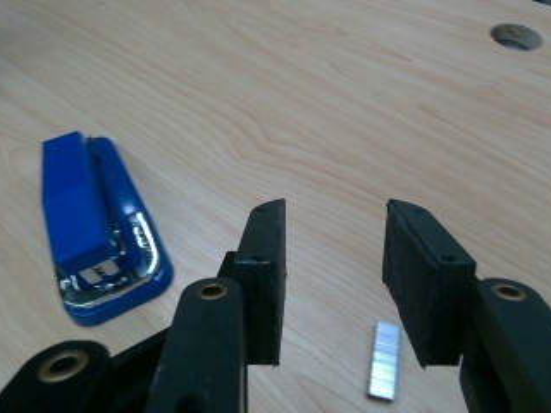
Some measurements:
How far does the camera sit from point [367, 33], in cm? about 36.1 cm
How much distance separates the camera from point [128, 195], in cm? about 23.7 cm
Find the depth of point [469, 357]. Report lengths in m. about 0.068 m
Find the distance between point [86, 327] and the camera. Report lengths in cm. about 20.7 cm
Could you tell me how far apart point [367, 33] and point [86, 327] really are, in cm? about 34.0 cm
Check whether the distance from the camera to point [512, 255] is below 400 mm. yes
